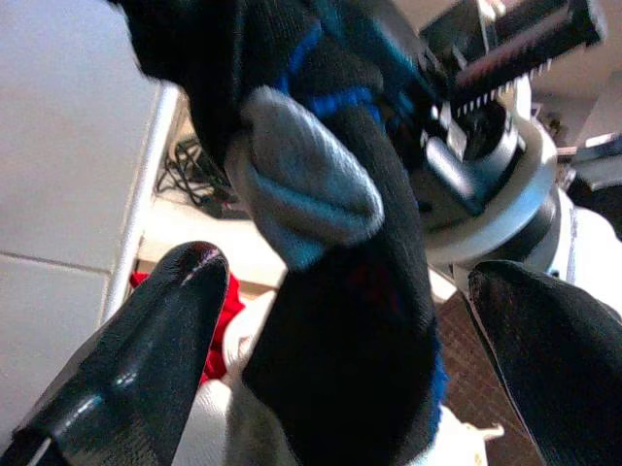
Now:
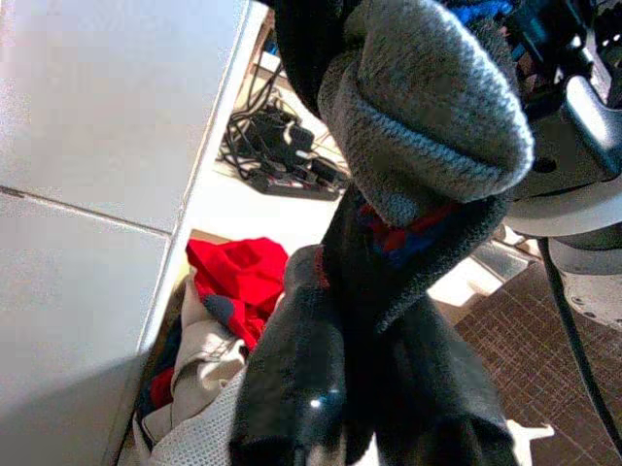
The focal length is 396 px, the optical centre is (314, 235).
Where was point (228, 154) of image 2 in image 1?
[181, 181]
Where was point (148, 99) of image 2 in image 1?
[75, 142]
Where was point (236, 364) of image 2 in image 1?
hidden
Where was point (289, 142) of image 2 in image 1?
hidden
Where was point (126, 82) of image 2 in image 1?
[51, 127]
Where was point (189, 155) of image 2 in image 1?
[122, 194]
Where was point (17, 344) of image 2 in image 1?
out of view
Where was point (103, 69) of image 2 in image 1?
[25, 116]
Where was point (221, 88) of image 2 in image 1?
[150, 128]
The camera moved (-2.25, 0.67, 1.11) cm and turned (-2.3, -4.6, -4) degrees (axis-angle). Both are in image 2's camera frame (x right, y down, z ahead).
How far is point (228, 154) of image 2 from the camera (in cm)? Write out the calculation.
In image 1: (181, 181)
Lens distortion: small
Without the rotation = (181, 181) rotated by (2.3, 4.6, 4) degrees = (219, 158)
Parallax in x = 219 - 228 = -9 px, too small to triangulate
Estimated depth ~ 77.4 cm
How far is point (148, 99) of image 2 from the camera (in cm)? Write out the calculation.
In image 1: (75, 142)
Lens distortion: small
Without the rotation = (75, 142) rotated by (2.3, 4.6, 4) degrees = (121, 115)
Parallax in x = 121 - 148 = -27 px
Pixels from centre = 121 - 314 = -193 px
Depth = (focal length * move right - pixels from centre * move ahead) / parallax = (396 * (-2.25) - (-193) * 1.11) / (-27) = (-891 - (-214.23)) / (-27) = -676.77 / (-27) = 25.1 cm
